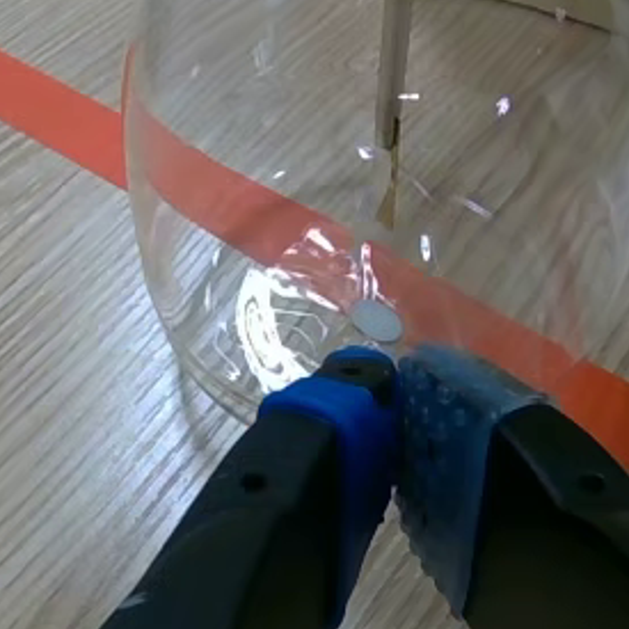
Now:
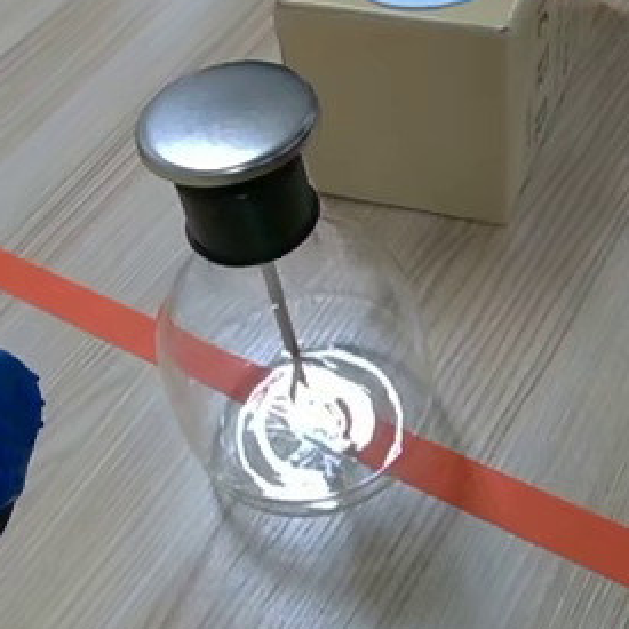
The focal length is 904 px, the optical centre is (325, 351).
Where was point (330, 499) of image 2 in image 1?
hidden
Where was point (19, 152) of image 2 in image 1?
out of view
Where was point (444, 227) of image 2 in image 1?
[587, 35]
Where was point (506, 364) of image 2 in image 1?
out of view
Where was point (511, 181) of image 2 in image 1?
out of view
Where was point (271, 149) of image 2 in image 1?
out of view
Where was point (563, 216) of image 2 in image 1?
out of view
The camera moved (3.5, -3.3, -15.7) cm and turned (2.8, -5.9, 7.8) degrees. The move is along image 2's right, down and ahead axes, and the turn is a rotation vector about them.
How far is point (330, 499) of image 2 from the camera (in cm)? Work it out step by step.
Match in image 1: hidden, so can't triangulate
Depth ≈ 32.2 cm
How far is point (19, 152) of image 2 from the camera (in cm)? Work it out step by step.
Match in image 1: out of view, so can't triangulate
Depth ≈ 49.8 cm
